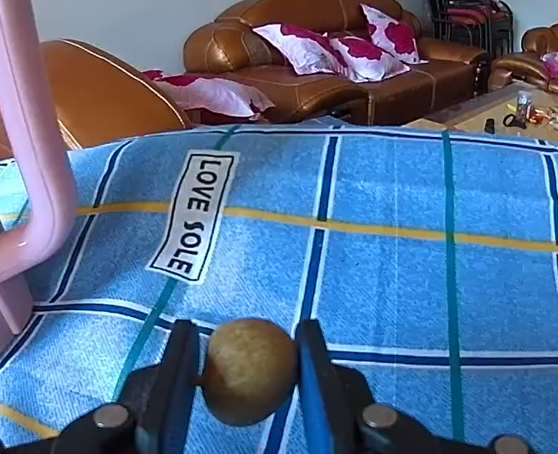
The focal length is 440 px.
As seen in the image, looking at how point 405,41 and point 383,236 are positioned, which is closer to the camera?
point 383,236

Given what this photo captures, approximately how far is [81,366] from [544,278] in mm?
264

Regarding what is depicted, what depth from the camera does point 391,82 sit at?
7.228 ft

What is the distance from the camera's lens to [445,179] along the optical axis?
0.264 meters

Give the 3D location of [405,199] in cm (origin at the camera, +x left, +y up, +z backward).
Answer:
(-7.7, 1.6, -26.1)

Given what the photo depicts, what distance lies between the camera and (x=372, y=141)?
286 millimetres

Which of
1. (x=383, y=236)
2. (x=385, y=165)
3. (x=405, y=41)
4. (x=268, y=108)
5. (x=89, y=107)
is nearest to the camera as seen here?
(x=383, y=236)

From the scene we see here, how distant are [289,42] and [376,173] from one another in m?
1.985

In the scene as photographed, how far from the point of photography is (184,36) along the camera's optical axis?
7.401 feet

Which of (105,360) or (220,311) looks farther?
(220,311)

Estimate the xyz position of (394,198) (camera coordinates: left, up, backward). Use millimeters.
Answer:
(-71, 17, -263)

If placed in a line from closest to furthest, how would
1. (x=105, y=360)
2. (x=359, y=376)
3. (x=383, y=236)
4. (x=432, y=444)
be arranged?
(x=432, y=444) → (x=359, y=376) → (x=105, y=360) → (x=383, y=236)

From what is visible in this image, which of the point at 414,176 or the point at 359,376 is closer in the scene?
the point at 359,376

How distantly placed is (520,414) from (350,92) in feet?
6.276

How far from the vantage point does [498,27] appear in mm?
3171

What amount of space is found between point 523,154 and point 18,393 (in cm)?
33.6

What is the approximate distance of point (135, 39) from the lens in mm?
2064

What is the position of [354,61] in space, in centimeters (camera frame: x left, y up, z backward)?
(-41.2, 88.0, -220.7)

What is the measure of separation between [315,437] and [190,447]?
0.315ft

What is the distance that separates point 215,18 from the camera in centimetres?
233.7

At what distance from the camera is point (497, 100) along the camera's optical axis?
1688 millimetres

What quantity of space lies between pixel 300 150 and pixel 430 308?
0.133m

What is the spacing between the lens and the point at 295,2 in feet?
7.951
